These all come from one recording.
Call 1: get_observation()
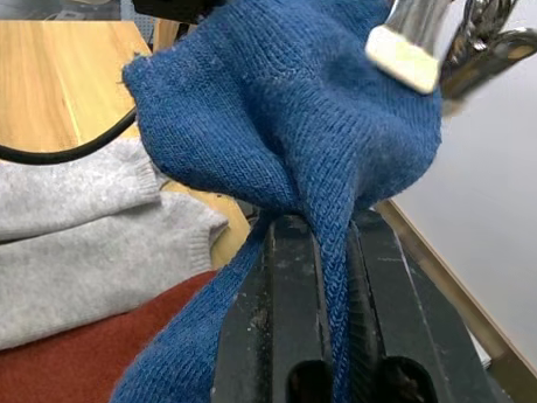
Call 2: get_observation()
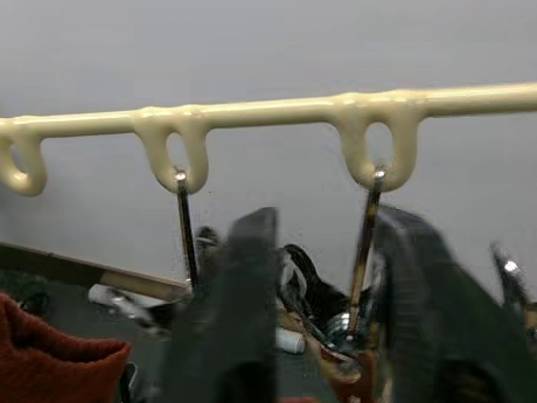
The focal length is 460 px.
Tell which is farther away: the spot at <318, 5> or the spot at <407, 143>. The spot at <318, 5>.
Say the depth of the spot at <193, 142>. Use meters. Somewhere near 0.129 m.
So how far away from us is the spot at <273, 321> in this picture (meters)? Its depth is about 0.072 m.
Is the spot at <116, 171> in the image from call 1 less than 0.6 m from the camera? yes
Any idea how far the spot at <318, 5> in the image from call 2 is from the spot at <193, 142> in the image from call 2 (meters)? Roughly 0.626 m.
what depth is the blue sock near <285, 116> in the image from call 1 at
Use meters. Depth: 0.094 m.
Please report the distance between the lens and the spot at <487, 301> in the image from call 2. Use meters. 0.071 m.
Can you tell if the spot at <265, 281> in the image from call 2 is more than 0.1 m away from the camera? no
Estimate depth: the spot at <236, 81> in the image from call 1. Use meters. The camera is 0.102 m from the spot at <236, 81> in the image from call 1.
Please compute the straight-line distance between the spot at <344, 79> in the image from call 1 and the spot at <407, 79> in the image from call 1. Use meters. Around 0.021 m, point to point.
